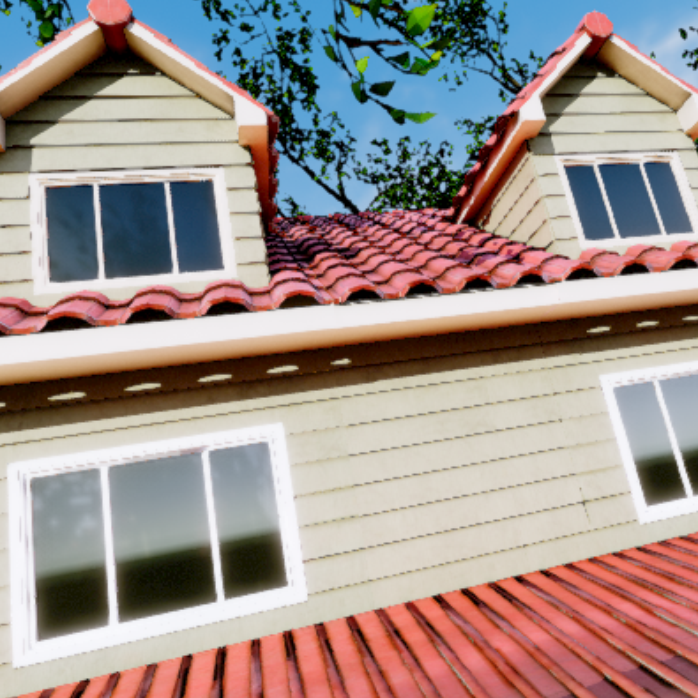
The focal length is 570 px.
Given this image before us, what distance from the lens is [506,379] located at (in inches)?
201

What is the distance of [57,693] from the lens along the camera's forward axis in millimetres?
3878

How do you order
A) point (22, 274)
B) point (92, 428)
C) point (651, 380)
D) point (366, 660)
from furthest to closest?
1. point (651, 380)
2. point (22, 274)
3. point (92, 428)
4. point (366, 660)

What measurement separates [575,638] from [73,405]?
397 cm

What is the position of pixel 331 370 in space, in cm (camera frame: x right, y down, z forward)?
(-14, 19, 492)

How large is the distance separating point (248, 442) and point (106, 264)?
6.36ft

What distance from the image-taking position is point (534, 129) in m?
5.85

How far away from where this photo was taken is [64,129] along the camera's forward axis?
17.3 feet

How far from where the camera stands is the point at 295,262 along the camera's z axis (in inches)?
226

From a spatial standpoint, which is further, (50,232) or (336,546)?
(50,232)

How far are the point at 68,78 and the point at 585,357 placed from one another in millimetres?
5426

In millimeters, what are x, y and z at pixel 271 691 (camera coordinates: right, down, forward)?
(-458, 2068, 3396)

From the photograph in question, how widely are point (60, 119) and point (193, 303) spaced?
215 centimetres

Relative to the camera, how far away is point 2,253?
4847 millimetres

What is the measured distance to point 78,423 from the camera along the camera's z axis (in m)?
4.52

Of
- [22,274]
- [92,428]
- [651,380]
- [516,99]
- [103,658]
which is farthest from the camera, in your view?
[516,99]

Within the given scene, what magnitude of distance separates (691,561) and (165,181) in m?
5.51

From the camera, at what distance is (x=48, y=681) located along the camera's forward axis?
3.98 meters

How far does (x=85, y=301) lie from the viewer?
15.0 feet

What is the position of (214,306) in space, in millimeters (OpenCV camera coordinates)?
(-1123, -355, 4940)

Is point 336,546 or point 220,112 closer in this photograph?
point 336,546

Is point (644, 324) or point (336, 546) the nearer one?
point (336, 546)

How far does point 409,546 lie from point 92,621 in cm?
238
